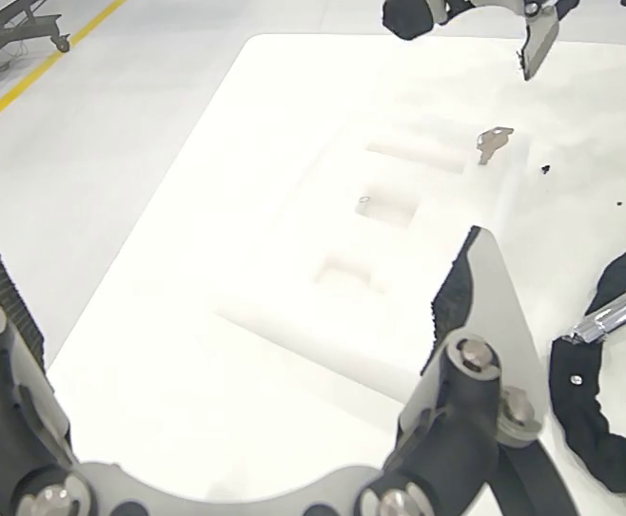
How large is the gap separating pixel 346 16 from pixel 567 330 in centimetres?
219.6

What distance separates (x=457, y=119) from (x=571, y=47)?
32.9 cm

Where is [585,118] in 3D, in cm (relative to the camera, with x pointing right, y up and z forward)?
(32.8, 16.9, 58.6)

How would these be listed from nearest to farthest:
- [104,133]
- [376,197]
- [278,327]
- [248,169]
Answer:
[278,327] → [376,197] → [248,169] → [104,133]

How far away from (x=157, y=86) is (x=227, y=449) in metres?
1.883

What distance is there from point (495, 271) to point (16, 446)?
0.101 meters

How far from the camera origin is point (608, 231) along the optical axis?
1.523 ft

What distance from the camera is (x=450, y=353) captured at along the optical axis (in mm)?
91

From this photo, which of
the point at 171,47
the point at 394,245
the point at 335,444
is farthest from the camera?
the point at 171,47

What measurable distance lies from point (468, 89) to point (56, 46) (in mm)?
2532

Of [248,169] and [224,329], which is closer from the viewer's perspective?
[224,329]

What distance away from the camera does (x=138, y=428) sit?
0.326 meters

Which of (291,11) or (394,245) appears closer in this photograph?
(394,245)

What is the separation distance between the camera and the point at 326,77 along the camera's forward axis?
652mm

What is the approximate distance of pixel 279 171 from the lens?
1.674 ft

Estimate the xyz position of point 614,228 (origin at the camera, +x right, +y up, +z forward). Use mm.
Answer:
(279, 29, 467)

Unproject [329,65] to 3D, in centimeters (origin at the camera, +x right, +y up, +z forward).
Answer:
(2.8, 29.2, 67.8)

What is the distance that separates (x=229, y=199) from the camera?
0.485m

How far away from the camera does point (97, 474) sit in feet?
0.209

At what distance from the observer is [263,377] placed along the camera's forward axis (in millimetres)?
355

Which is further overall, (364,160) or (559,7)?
(364,160)

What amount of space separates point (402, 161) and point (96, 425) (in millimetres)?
370

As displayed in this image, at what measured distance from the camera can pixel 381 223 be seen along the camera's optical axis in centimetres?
42.2
